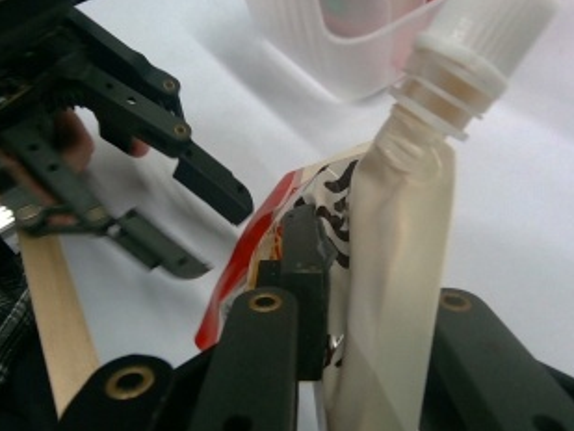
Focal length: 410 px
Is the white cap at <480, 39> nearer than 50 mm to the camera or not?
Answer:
No
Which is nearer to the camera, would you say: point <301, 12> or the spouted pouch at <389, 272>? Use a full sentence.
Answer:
Weighing point <301, 12> against the spouted pouch at <389, 272> for camera distance, the nearer is the spouted pouch at <389, 272>.
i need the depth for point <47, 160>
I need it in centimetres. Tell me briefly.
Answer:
The distance from the camera to point <47, 160> is 15.5 cm.
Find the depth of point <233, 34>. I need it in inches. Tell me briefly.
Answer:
Point <233, 34> appears at a camera distance of 12.9 in.
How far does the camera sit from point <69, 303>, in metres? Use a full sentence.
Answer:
From where the picture was taken, point <69, 303> is about 0.218 m away.
